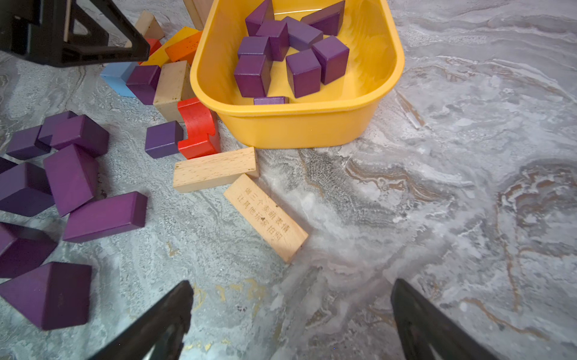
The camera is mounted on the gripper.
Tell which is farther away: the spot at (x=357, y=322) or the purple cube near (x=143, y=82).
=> the purple cube near (x=143, y=82)
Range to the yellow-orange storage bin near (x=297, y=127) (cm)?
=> 15.8 cm
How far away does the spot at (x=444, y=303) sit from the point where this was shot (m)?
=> 0.136 m
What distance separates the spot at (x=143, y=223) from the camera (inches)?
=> 7.1 in
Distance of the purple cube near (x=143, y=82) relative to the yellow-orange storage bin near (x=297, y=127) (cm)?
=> 18.6 cm
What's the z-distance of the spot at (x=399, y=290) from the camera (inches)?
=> 3.4 in
